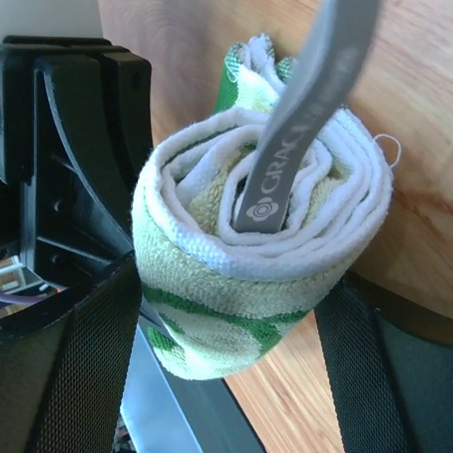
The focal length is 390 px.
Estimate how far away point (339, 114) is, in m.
0.112
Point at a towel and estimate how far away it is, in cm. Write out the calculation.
Location: (227, 290)
Edge pixels: (154, 151), (327, 293)
Apparent size = √((327 - 154)² + (293 - 151)²) = 224 px
Real size ≈ 6.0 cm
Depth = focal length × real size / apparent size = 390 × 6.0 / 224 = 10.4 cm
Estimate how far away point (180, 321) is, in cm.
11.7
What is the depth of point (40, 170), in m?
0.149
